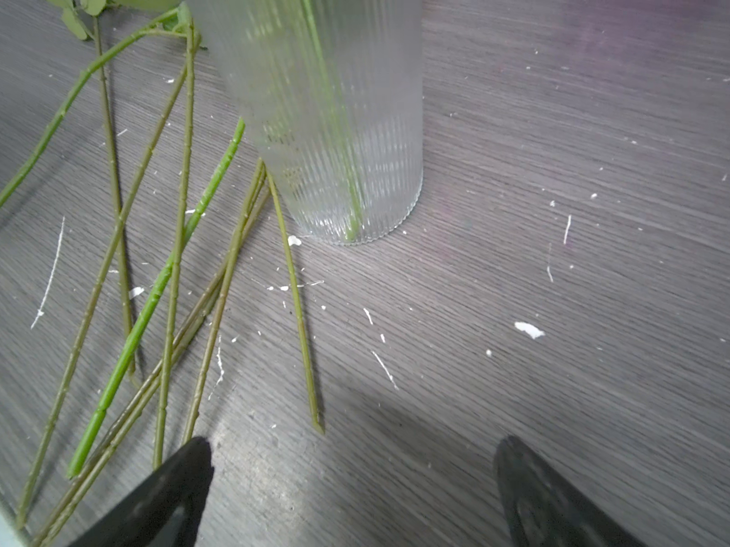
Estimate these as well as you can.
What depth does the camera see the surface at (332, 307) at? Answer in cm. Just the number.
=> 17.1
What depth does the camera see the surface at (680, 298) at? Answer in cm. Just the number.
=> 14.9
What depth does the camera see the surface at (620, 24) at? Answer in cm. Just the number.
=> 21.2
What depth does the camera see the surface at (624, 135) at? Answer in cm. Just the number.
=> 18.3
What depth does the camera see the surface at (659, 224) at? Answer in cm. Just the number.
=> 16.3
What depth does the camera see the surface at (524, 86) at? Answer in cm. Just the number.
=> 20.5
